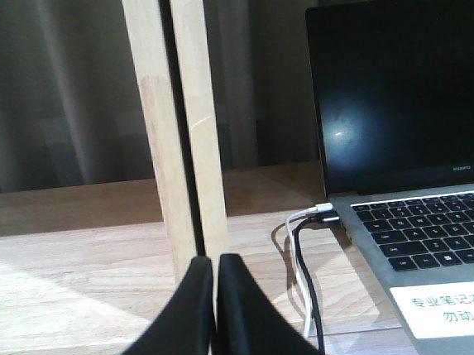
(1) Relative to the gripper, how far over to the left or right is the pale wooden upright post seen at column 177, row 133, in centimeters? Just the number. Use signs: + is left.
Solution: 2.0
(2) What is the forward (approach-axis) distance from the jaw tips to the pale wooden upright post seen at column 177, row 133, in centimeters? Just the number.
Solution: 12.5
